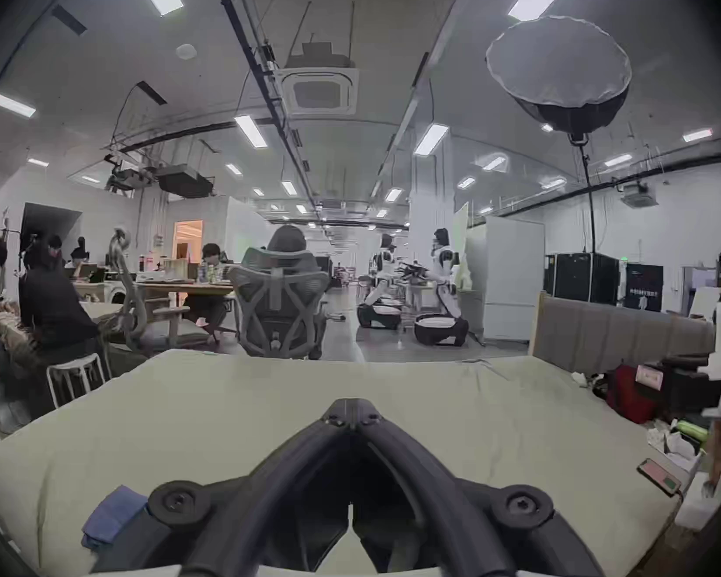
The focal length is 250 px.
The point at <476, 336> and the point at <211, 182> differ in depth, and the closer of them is the point at <476, 336>.
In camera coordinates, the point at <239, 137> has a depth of 18.4 ft.
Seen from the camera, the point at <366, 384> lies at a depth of 2.9 ft.
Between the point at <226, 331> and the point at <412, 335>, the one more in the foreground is the point at <226, 331>.
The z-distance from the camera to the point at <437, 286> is 10.4 ft.
